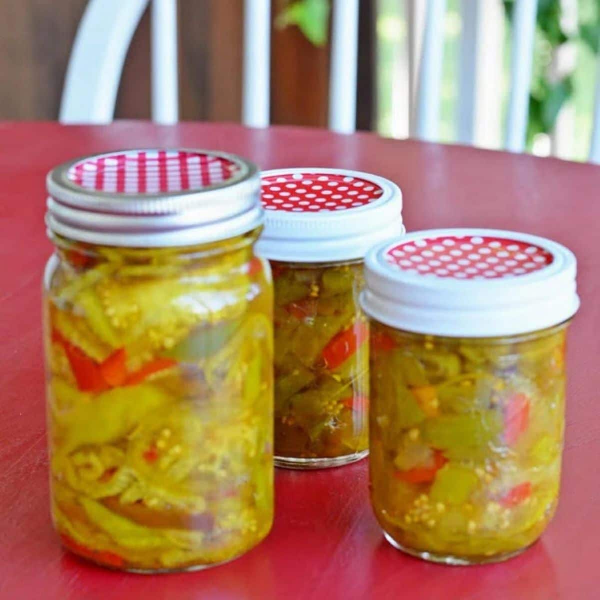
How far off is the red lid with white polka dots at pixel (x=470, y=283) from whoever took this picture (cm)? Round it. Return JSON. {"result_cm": 65}
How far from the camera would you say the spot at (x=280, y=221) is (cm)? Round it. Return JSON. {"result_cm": 72}
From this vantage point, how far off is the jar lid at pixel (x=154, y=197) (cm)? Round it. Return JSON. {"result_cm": 63}
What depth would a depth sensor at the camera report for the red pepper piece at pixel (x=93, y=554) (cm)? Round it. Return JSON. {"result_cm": 67}
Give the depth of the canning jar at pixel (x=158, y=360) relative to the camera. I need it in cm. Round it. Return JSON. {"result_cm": 64}
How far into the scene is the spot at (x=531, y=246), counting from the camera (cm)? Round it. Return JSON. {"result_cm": 70}
